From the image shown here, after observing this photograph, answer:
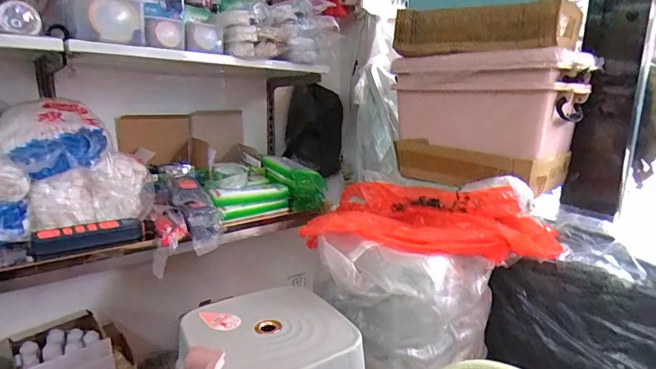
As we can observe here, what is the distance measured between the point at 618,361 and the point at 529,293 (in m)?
0.193

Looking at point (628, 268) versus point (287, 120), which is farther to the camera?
point (287, 120)

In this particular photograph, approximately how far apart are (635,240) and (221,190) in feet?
3.464

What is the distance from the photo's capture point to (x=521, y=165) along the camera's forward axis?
3.029 ft

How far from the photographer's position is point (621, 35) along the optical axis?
1029 mm

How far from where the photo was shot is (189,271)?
3.646 ft

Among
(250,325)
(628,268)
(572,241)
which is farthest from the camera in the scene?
(572,241)

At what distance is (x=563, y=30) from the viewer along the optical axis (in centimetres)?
88.3

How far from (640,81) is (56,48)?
4.123ft

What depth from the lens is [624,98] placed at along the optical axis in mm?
1097

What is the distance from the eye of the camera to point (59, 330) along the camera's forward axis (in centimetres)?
94.3

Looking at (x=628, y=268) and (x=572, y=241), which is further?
(x=572, y=241)

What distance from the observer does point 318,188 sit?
1.070 meters

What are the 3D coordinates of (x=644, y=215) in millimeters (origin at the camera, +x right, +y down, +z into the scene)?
(827, 80, 1070)

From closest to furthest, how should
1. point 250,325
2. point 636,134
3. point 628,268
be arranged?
point 250,325, point 628,268, point 636,134

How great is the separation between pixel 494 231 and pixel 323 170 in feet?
2.346

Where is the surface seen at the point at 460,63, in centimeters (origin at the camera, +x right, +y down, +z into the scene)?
(32.8, -29.7, 101.2)

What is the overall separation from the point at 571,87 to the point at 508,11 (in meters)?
0.228

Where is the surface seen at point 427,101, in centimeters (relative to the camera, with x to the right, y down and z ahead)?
(27.8, -23.2, 114.3)

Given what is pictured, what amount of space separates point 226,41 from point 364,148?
0.603 m

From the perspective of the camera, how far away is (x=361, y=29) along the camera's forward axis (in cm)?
135.2

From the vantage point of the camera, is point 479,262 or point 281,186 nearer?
point 479,262

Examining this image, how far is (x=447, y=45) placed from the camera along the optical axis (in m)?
1.037
